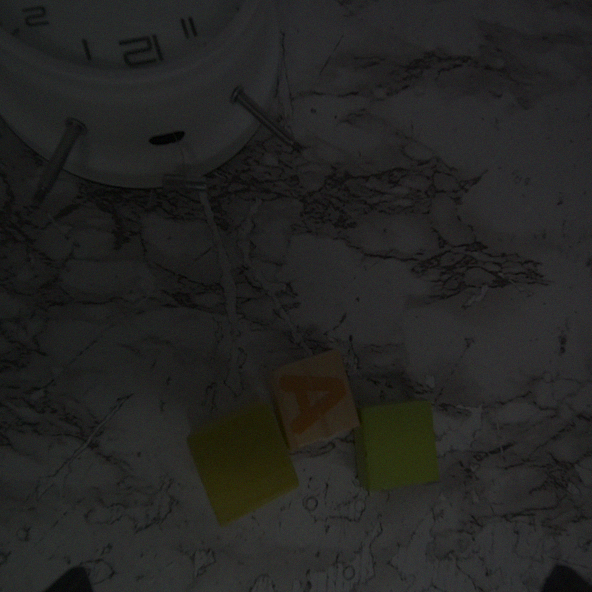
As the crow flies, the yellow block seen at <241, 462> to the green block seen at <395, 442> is 63 mm.
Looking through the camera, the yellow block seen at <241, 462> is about 157 mm away.
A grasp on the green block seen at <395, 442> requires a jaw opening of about 32 mm.
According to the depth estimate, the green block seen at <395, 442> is 184 mm from the camera.
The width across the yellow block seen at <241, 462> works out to 30 mm.
